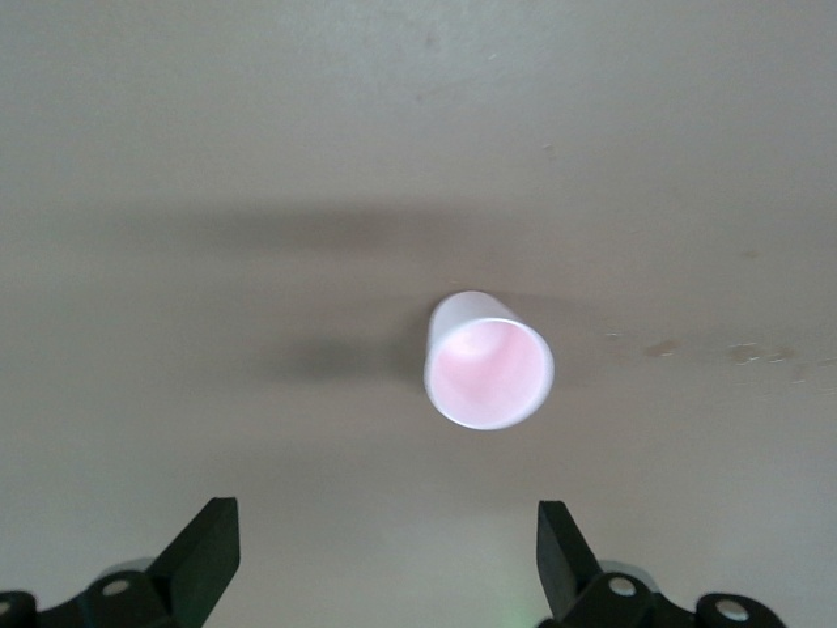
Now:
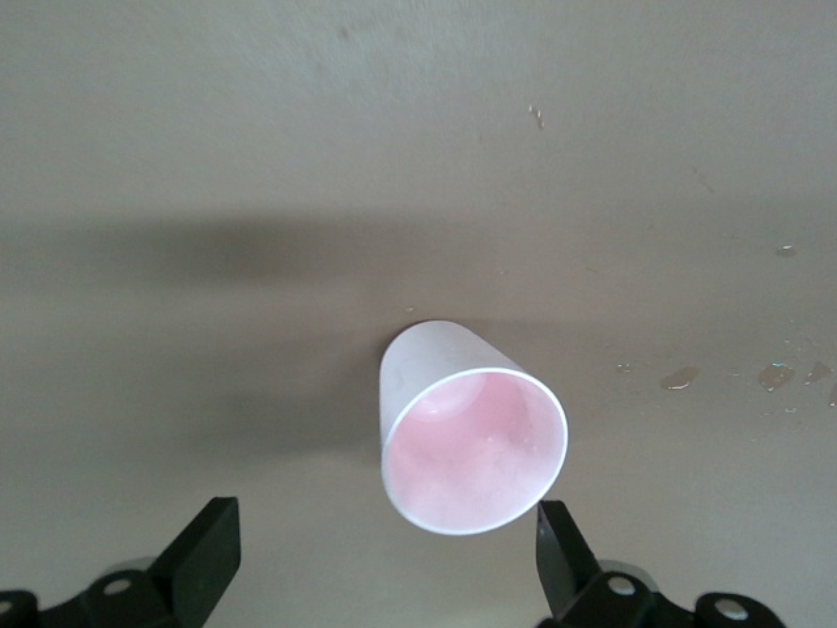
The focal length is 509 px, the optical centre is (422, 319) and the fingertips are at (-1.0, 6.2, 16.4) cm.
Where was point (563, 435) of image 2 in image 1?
[551, 371]
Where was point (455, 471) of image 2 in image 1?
[478, 393]
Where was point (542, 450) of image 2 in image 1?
[535, 380]
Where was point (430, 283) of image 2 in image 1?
[467, 263]
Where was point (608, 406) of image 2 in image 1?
[602, 366]
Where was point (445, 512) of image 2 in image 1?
[469, 415]
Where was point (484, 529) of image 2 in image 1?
[494, 427]
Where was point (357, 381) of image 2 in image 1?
[409, 334]
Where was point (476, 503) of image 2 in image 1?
[491, 412]
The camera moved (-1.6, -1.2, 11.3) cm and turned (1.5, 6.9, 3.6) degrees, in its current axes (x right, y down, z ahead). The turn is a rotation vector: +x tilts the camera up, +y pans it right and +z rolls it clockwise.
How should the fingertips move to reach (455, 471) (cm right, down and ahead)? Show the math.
In image 1: (478, 393)
Lens distortion: small
With the camera's turn undone = (478, 393) rotated by (-1.5, -6.9, -3.6) degrees = (422, 404)
Disparity in y = 404 - 471 = -67 px
Pixels from centre = 404 - 319 = 85 px
Depth = (focal length * move down - pixels from centre * move ahead) / disparity = (509 * (-1.2) - 85 * 11.3) / (-67) = (-610.8 - 960.5) / (-67) = -1571.3 / (-67) = 23.5 cm
Right of the camera = (x - centre x) * depth / focal length = (455 - 422) * 23.5 / 509 = 1.5 cm
Down from the camera = (y - centre y) * depth / focal length = (471 - 319) * 23.5 / 509 = 7.0 cm
From the fingertips = (right, down, depth) - fingertips = (1.5, 7.0, 23.5) - (-1.0, 6.2, 16.4) = (2.5, 0.8, 7.1) cm
Between the fingers? no
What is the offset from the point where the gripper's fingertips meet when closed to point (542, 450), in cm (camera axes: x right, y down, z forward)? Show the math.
In image 1: (535, 380)
Lens distortion: small
With the camera's turn undone = (535, 380) rotated by (-1.5, -6.9, -3.6) degrees = (476, 387)
Disparity in x = 476 - 542 = -66 px
Pixels from centre = 476 - 422 = 54 px
Depth = (focal length * move right - pixels from centre * move ahead) / disparity = (509 * (-1.6) - 54 * 11.3) / (-66) = (-814.4 - 610.2) / (-66) = -1424.6 / (-66) = 21.6 cm
Right of the camera = (x - centre x) * depth / focal length = (542 - 422) * 21.6 / 509 = 5.1 cm
Down from the camera = (y - centre y) * depth / focal length = (450 - 319) * 21.6 / 509 = 5.6 cm
From the fingertips = (right, down, depth) - fingertips = (5.1, 5.6, 21.6) - (-1.0, 6.2, 16.4) = (6.1, -0.6, 5.2) cm
Between the fingers? no
